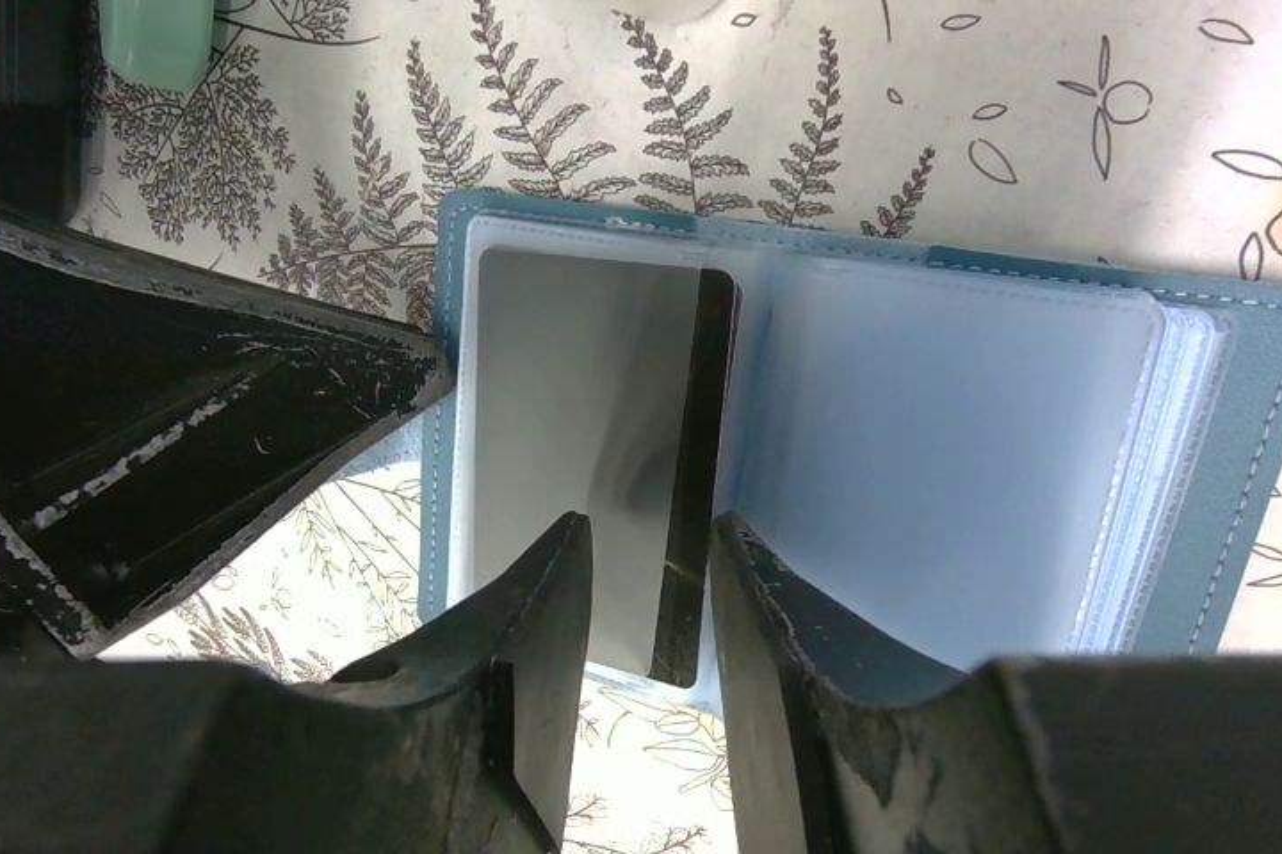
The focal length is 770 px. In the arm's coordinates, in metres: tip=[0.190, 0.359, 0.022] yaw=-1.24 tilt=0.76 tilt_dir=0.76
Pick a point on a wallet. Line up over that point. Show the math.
Wallet: at (983, 426)
Where the gripper would land: (655, 526)
Gap right in the picture ≈ 0.058 m
Gap up in the picture ≈ 0.022 m
Picture right, in the arm's axes = (cos(yaw), sin(yaw)) = (cos(-1.24), sin(-1.24)) = (0.325, -0.946)
Picture up, in the arm's axes = (-sin(yaw), cos(yaw)) = (0.946, 0.325)
Move = gap right · picture right + gap up · picture up = 0.058 · (0.325, -0.946) + 0.022 · (0.946, 0.325) = (0.040, -0.048) m
Goal = tip + move = (0.190, 0.359) + (0.040, -0.048) = (0.230, 0.311) m
Length of the move = √(0.040² + (-0.048)²) = 0.062 m
Lined up before moving (within 0.02 m)? 0.062 ≥ 0.02, so no
